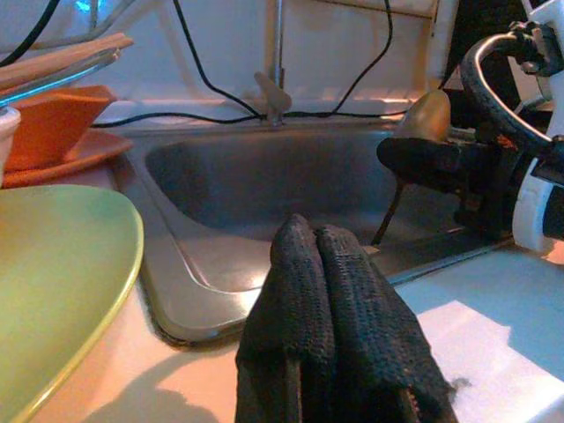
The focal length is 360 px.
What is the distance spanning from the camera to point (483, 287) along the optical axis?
200 millimetres

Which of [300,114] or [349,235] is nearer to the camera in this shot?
[349,235]

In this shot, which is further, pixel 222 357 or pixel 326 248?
pixel 222 357

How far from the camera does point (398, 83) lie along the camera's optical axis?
709mm

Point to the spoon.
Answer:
(427, 115)

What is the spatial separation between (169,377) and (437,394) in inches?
4.08

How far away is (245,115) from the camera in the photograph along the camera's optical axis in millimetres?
568

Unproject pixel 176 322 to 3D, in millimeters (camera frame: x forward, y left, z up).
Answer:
(139, 42, -43)

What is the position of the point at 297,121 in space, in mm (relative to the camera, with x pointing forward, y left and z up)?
(601, -19, 151)

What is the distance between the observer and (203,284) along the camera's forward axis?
164mm

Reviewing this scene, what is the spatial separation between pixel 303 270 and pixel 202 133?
44.3 cm

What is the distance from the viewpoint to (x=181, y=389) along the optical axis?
0.125 meters

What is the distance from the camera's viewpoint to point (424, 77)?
72.7 cm

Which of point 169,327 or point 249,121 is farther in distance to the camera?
point 249,121

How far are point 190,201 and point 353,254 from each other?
0.432m

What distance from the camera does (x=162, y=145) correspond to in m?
0.437

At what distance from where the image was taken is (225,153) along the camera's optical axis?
1.617 feet

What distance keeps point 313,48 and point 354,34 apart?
0.086m
